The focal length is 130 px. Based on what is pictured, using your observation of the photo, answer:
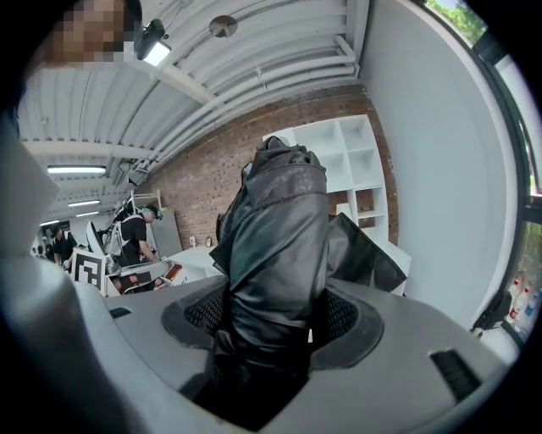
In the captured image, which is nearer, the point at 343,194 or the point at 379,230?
the point at 379,230

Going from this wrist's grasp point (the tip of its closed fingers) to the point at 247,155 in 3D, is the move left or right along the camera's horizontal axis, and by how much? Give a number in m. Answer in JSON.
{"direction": "left", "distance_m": 0.300}

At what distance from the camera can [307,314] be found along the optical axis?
7.5 cm

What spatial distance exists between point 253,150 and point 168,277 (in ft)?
6.700

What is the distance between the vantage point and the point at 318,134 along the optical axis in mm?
1151

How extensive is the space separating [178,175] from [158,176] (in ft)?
2.811

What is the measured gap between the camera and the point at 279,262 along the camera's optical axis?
0.080 meters

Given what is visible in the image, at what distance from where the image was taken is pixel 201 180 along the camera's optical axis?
72.21 inches

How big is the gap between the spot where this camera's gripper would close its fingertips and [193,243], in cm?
233.0

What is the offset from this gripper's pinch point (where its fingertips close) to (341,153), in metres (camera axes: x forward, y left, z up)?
(0.856, -0.607, 0.579)

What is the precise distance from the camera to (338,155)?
1009 mm

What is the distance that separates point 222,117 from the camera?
1399mm

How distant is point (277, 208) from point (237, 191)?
1.666m

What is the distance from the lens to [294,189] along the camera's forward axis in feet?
0.294

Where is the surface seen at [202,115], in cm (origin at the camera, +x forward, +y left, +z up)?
(133.8, 91.9, 132.5)

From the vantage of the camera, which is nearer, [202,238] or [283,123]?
[283,123]

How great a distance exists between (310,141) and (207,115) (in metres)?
1.337

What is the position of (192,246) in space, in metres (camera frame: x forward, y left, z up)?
(2.002, 1.379, -0.545)

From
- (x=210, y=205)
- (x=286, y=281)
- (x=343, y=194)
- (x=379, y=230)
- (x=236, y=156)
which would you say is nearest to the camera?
(x=286, y=281)

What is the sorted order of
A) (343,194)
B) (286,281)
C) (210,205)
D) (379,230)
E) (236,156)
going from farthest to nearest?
(210,205) > (236,156) > (343,194) > (379,230) > (286,281)

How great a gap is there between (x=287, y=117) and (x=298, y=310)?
174.6cm

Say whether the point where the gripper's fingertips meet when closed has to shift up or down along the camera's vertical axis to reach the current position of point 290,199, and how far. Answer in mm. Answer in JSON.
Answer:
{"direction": "up", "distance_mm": 64}

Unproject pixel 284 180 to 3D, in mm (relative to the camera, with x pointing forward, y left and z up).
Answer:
(91, -10, 25)

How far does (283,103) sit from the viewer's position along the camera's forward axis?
4.232 ft

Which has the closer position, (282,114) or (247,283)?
(247,283)

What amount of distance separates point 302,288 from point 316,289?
0.035 ft

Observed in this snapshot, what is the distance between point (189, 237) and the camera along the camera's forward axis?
2.132 m
